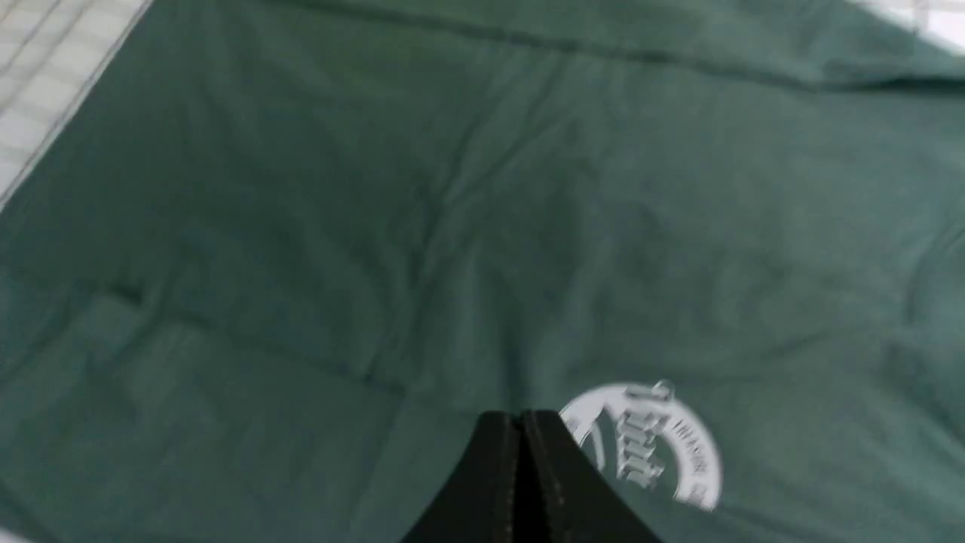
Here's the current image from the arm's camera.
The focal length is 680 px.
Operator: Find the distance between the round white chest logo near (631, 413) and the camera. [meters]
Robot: roughly 0.340 m
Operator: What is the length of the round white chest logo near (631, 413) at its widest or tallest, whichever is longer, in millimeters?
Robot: roughly 72 mm
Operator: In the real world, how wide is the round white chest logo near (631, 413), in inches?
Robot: roughly 1.9 in
